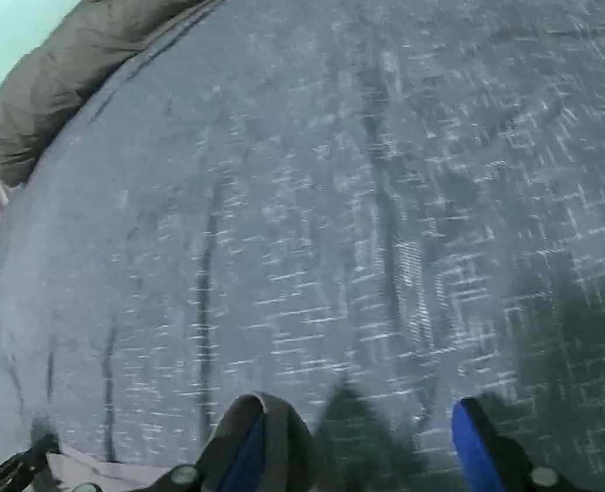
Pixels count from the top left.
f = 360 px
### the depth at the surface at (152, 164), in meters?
roughly 0.331 meters

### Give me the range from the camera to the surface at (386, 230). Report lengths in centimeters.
roughly 16.3 centimeters

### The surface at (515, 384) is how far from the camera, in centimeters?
roughly 10.8 centimeters

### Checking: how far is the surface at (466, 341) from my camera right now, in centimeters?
roughly 12.5 centimeters

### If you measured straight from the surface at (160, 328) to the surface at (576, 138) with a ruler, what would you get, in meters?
roughly 0.263 meters

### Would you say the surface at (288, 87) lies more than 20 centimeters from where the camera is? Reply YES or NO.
YES

